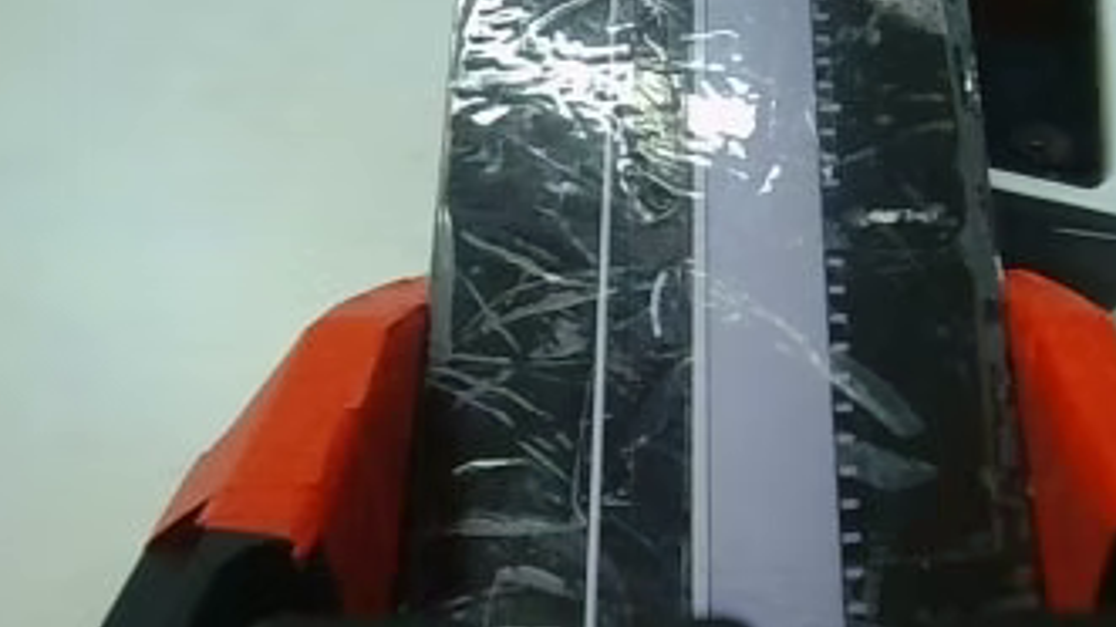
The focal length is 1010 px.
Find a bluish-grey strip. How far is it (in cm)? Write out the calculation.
Position in the image: (767, 305)
Edge pixels: (692, 309), (826, 307)
Size in pixels = √((826 − 692)² + (309 − 307)²) = 134 px
True size ≈ 1.4 cm
Depth = focal length × true size / size in pixels = 1010 × 1.4 / 134 = 10.6 cm
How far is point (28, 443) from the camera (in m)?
0.13
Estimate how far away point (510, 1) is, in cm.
12.6
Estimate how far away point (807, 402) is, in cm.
10.4
